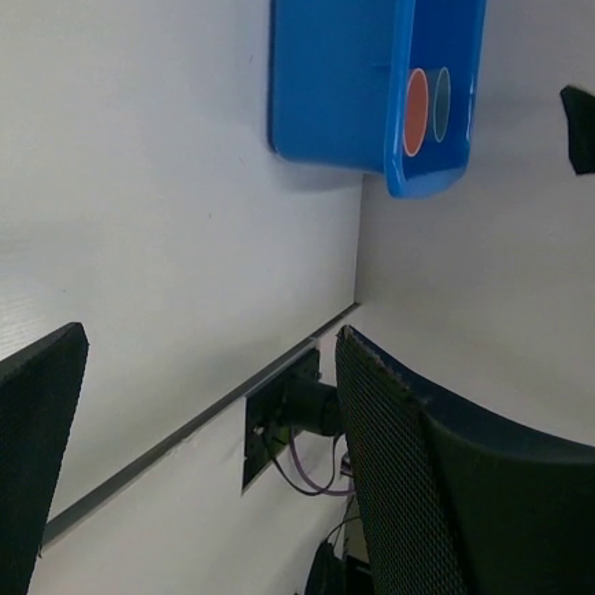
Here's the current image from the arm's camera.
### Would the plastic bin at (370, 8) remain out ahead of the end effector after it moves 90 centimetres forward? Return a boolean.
false

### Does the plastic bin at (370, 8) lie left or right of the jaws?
right

